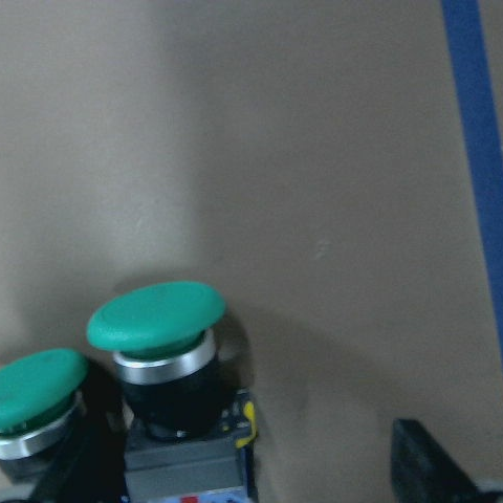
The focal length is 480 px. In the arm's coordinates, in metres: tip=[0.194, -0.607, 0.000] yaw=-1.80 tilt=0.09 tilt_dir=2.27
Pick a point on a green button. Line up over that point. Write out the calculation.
Green button: at (36, 383)
Where the gripper would land: (247, 427)
Gap right in the image ≈ -0.060 m
Gap up in the image ≈ 0.026 m
Image right, in the arm's axes = (cos(yaw), sin(yaw)) = (cos(-1.80), sin(-1.80)) = (-0.227, -0.974)
Image up, in the arm's axes = (-sin(yaw), cos(yaw)) = (0.974, -0.227)
Move = gap right · image right + gap up · image up = -0.060 · (-0.227, -0.974) + 0.026 · (0.974, -0.227) = (0.039, 0.053) m
Goal = tip + move = (0.194, -0.607) + (0.039, 0.053) = (0.233, -0.554) m
Distance to move = √(0.039² + 0.053²) = 0.066 m
Already lined up (within 0.02 m)? 0.066 ≥ 0.02, so no
